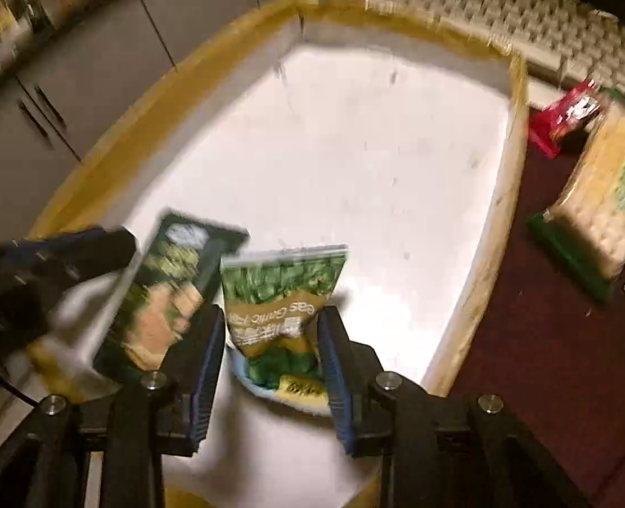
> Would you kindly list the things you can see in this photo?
I can see black gripper fingers, two green packets, a white surface with a yellowish-brown rim, a small red wrapper, a clear-and-green package, a keyboard, a dark reddish surface and grey cabinets.
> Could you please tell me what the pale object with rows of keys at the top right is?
It is a computer keyboard.
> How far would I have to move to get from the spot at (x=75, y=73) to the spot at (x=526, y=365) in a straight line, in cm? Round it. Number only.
93
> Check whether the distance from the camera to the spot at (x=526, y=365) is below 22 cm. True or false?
true
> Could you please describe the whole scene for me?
A black gripper holds a small green and gold packet above a white surface with a raised yellowish-brown rim, and another dark green packet lies to the left. To the right, a dark reddish surface holds a clear-and-green package and a small red wrapper, with part of a keyboard behind them. Grey cabinets with dark handles are visible at the upper left.
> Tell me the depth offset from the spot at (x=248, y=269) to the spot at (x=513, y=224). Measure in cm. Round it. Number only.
4
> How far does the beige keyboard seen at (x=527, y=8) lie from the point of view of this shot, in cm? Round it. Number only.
19
